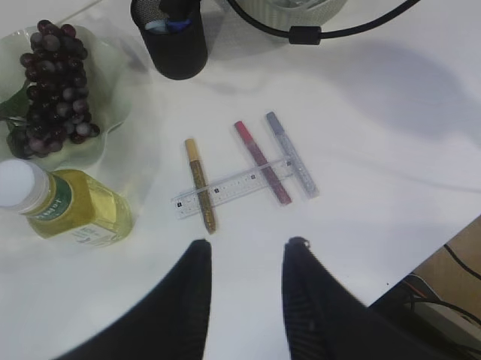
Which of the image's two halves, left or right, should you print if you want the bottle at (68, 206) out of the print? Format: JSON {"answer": "right"}
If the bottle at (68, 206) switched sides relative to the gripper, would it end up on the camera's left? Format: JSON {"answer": "no"}
